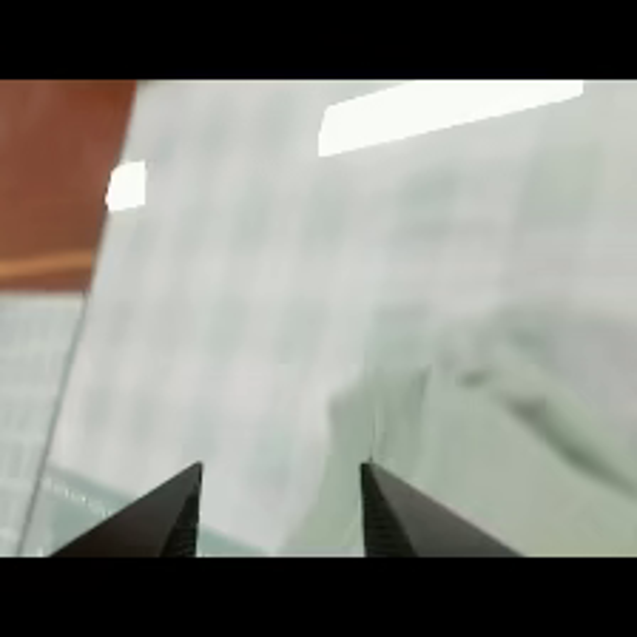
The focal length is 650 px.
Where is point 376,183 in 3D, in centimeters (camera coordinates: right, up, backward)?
(5.9, 10.3, -38.8)

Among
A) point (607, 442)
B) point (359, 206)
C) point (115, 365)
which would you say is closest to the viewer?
point (607, 442)

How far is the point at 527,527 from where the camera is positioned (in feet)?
0.932

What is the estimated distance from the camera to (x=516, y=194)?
0.318m

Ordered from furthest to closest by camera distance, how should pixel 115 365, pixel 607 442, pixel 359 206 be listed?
pixel 115 365
pixel 359 206
pixel 607 442

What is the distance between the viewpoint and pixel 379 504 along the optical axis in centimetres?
17.2

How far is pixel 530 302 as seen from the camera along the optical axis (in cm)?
30.1

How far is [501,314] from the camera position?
31.0cm

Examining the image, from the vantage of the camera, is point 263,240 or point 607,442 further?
point 263,240

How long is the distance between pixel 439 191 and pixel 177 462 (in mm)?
255

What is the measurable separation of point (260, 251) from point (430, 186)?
139 millimetres

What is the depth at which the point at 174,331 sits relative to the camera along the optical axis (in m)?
0.508

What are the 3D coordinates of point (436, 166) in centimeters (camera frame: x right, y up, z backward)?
(8.8, 10.5, -36.1)

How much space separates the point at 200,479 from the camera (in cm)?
18.4

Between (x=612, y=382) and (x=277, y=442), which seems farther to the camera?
(x=277, y=442)

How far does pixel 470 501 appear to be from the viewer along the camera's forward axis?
30.5 cm

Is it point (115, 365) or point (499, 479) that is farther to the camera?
point (115, 365)

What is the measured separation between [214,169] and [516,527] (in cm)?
36.3

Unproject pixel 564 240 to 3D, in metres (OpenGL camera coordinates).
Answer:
(0.130, 0.052, -0.295)

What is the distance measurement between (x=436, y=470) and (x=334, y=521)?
0.068 metres

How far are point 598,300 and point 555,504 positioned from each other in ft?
0.293

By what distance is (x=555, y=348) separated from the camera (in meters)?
0.289

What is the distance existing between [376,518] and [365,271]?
0.223 metres
